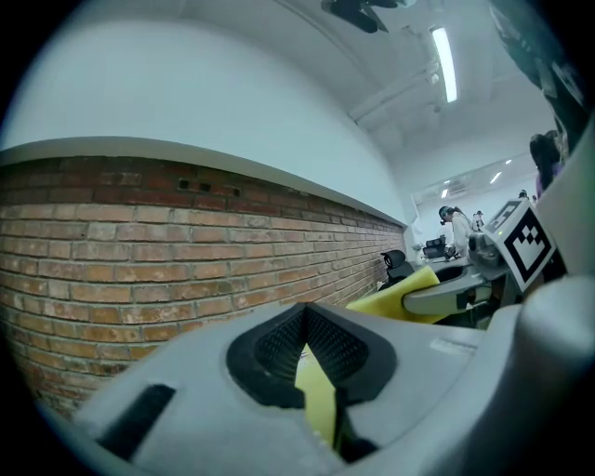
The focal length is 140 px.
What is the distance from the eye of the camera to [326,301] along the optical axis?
0.701 meters

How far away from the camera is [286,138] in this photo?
55.5 cm

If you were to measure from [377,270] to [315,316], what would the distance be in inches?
53.59

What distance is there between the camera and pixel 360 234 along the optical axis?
1099 millimetres

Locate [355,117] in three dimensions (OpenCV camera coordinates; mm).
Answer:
(721, -1567, 1459)

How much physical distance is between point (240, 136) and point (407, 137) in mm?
3360

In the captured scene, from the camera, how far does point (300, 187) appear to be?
64.4 cm

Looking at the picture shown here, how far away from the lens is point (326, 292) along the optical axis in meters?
0.715

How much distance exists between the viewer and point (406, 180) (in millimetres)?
2400

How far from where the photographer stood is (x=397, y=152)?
2.488 metres

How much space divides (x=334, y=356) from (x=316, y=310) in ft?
0.111

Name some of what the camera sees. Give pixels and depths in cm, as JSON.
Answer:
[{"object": "yellow sponge", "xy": [390, 295], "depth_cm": 15.4}, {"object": "brick wall", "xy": [178, 246], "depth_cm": 34.7}]

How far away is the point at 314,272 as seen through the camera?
2.253 feet

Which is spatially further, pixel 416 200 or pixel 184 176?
pixel 416 200

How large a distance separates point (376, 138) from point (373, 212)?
2.046 meters

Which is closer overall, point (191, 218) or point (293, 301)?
point (191, 218)

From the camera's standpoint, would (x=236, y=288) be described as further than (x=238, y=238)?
No

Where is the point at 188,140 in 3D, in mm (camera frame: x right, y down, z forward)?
(-319, -270, 288)
